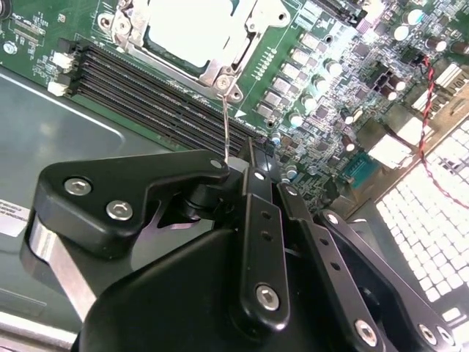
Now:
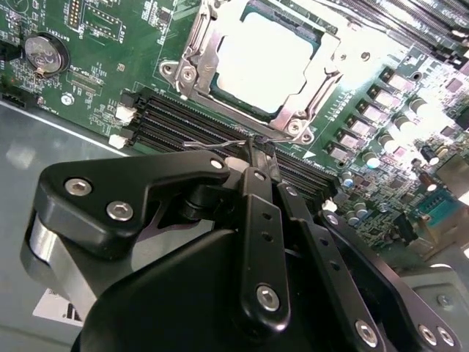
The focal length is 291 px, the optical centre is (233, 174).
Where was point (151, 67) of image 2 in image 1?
[90, 19]
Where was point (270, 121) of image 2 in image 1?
[199, 76]
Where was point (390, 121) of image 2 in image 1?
[311, 82]
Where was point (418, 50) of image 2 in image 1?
[327, 14]
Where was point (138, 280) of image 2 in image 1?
on the gripper
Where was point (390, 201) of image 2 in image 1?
[318, 164]
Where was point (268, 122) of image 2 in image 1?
[198, 77]
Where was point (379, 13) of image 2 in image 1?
out of view
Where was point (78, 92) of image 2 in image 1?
[21, 41]
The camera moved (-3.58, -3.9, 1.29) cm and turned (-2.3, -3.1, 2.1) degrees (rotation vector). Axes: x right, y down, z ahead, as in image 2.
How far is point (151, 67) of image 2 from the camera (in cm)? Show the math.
In image 1: (90, 19)
Lens distortion: small
With the camera's turn undone = (90, 19) rotated by (2.3, 3.1, -2.1) degrees = (100, 13)
Disparity in y = 13 − 67 = -54 px
Pixels from centre = 13 − 174 = -161 px
Depth = (focal length × move down − pixels from centre × move ahead) / disparity = (291 × (-3.9) − (-161) × 1.29) / (-54) = (-1134.9 − (-207.69)) / (-54) = -927.21 / (-54) = 17.2 cm
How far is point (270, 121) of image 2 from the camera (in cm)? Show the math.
In image 1: (199, 76)
Lens distortion: small
With the camera's turn undone = (199, 76) rotated by (2.3, 3.1, -2.1) degrees = (211, 64)
Disparity in x = 211 − 270 = -59 px
Pixels from centre = 211 − 233 = -22 px
Depth = (focal length × move right − pixels from centre × move ahead) / disparity = (291 × (-3.58) − (-22) × 1.29) / (-59) = (-1041.78 − (-28.38)) / (-59) = -1013.4 / (-59) = 17.2 cm
